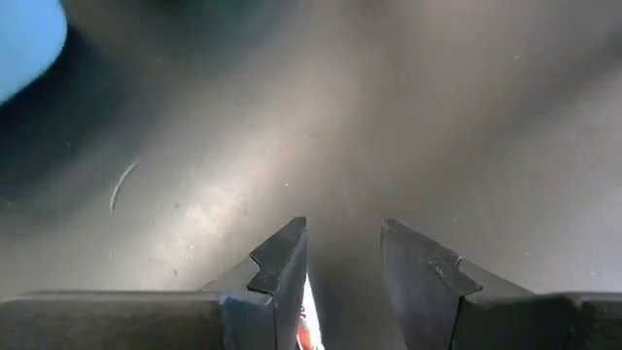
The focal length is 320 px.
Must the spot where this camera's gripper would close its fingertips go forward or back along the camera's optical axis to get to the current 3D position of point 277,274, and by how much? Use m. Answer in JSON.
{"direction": "back", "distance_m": 0.045}

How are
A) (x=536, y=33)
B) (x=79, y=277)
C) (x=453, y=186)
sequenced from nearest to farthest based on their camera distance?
(x=79, y=277)
(x=453, y=186)
(x=536, y=33)

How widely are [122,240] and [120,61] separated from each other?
93mm

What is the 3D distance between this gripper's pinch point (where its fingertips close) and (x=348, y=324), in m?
0.052

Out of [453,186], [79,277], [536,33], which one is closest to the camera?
[79,277]

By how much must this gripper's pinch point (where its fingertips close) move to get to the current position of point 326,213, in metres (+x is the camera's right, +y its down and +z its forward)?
(-0.004, -0.003, 0.039)

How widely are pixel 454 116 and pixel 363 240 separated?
0.277ft

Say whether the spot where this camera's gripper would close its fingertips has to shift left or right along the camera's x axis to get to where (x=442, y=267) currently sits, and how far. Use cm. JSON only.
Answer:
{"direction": "right", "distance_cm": 1.8}

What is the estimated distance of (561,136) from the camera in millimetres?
170

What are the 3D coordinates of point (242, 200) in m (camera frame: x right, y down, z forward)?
(-0.033, 0.010, 0.147)

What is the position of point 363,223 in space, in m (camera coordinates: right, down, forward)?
(0.024, 0.021, 0.148)

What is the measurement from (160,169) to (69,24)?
0.099m

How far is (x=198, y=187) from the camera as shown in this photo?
14.7 cm

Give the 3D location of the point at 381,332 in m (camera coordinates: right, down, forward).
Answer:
(0.029, 0.067, 0.136)

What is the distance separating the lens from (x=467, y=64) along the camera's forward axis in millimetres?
178

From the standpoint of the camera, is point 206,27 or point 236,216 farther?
point 206,27

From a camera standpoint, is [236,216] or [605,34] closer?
[236,216]

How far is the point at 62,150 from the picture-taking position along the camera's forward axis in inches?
5.81

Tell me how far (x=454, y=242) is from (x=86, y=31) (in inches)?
8.59

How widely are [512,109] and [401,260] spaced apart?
0.138 meters

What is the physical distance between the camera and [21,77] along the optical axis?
0.143m

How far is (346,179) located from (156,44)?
0.124 meters

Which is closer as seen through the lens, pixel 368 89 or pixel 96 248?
pixel 96 248

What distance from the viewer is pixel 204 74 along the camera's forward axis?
164 mm

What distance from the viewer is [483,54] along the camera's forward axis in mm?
181

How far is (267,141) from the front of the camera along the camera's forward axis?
156mm

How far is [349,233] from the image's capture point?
14.6cm
